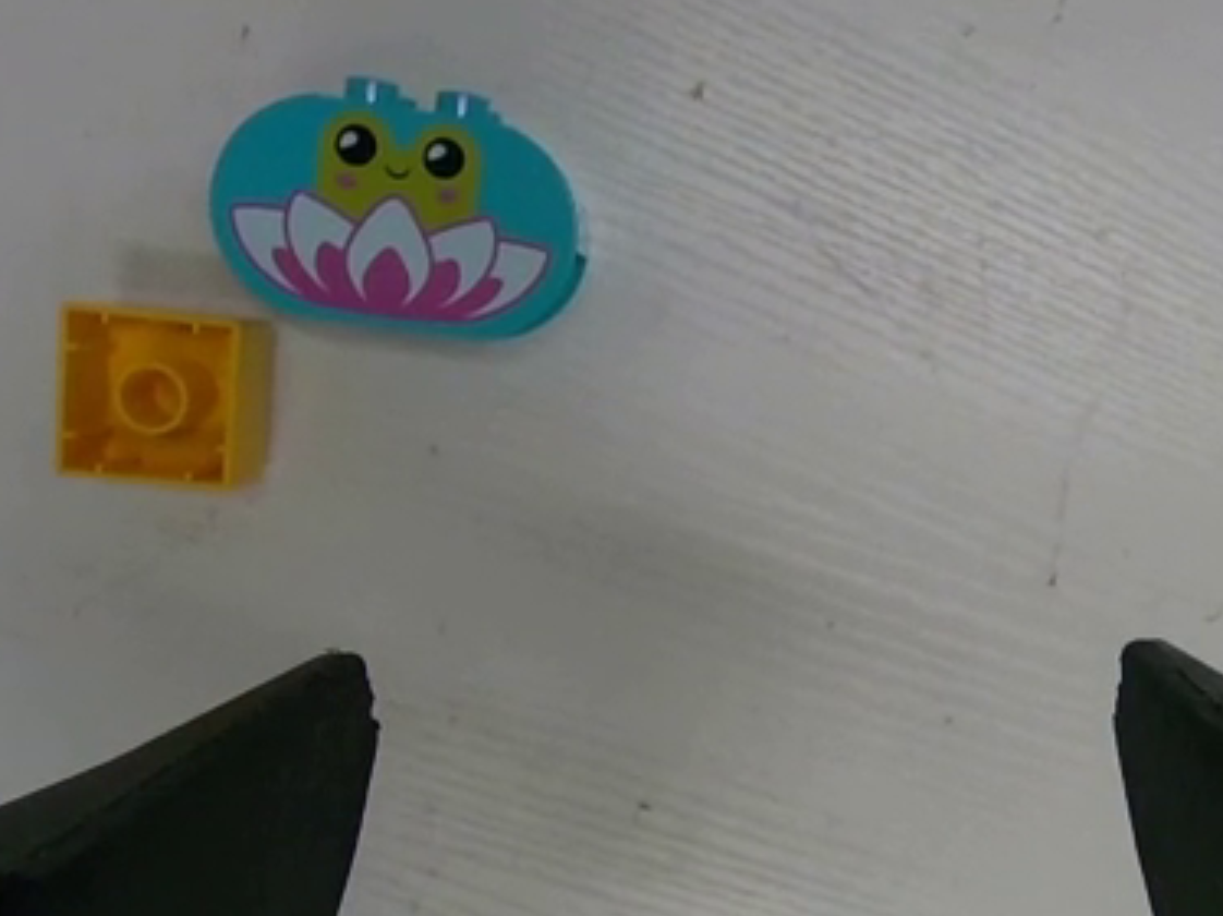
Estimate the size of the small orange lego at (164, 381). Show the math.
True size ≈ 3.2 cm
Edges: (157, 483), (170, 310)
Size in the image = √((170 - 157)² + (483 - 310)²) = 173 px
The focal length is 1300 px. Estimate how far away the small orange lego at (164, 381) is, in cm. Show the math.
Depth = focal length · true size / size in the image = 1300 · 3.2 / 173 = 24.0 cm
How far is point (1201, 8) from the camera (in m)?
0.261
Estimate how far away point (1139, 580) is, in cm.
27.7
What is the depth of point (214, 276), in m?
0.252
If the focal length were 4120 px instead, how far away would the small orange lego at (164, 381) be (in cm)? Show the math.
Depth = focal length · true size / size in the image = 4120 · 3.2 / 173 = 76.2 cm
